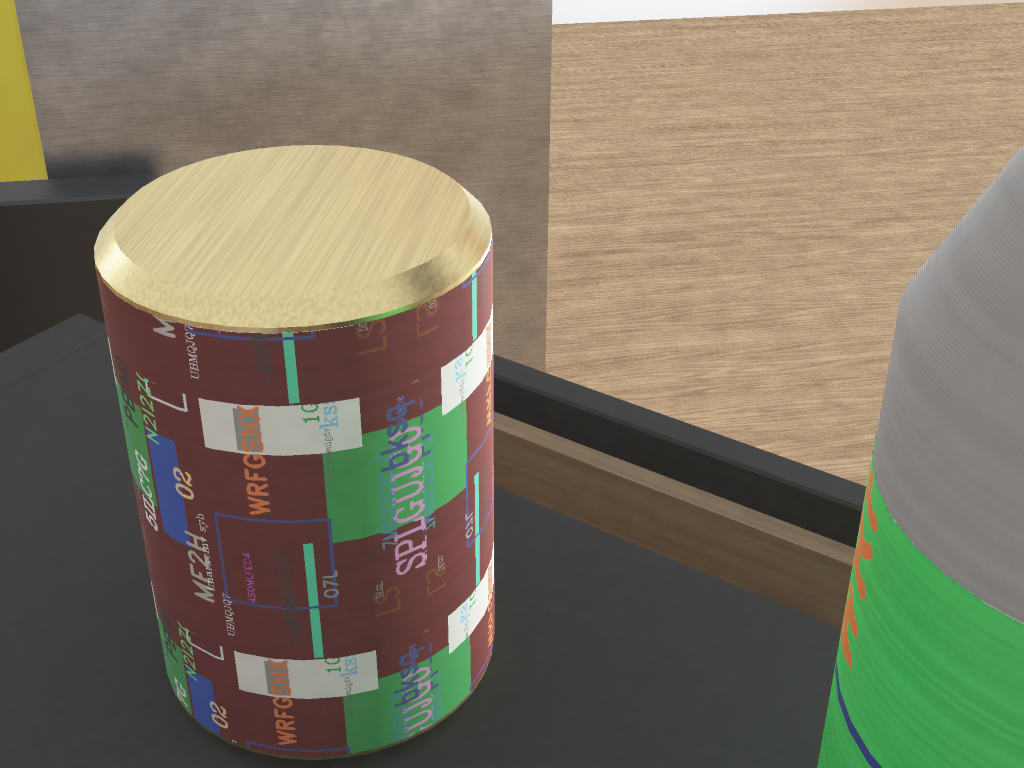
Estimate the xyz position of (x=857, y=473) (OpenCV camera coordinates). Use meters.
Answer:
(0.634, 0.164, 2.495)

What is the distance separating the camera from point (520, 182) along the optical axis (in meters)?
1.86

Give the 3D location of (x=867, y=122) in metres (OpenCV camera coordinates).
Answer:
(1.043, -0.768, 3.993)

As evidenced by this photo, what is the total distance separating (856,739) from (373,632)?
113 mm

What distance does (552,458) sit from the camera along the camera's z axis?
44.1cm

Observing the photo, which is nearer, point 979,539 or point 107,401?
point 979,539

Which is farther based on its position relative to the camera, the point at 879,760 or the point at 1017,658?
the point at 879,760

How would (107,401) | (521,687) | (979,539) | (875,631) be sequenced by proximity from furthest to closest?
(107,401) > (521,687) > (875,631) > (979,539)

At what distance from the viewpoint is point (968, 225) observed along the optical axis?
0.15 m

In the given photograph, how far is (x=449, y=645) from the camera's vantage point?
28.0cm

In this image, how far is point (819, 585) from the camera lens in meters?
0.40

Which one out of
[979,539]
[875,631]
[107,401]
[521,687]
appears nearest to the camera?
[979,539]

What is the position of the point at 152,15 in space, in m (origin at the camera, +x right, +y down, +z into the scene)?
(-0.439, -0.450, 1.661)

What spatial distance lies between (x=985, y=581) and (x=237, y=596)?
15.3cm

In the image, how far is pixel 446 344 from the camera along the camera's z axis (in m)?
0.24

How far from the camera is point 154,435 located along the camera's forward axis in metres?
0.25

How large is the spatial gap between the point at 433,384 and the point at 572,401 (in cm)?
19.5

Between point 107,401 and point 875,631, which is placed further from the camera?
point 107,401

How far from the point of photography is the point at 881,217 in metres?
3.44

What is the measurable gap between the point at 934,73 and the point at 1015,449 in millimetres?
4531

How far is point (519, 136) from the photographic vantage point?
1822 mm

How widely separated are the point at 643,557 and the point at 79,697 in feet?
0.45

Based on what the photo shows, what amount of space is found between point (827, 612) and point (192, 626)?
207mm
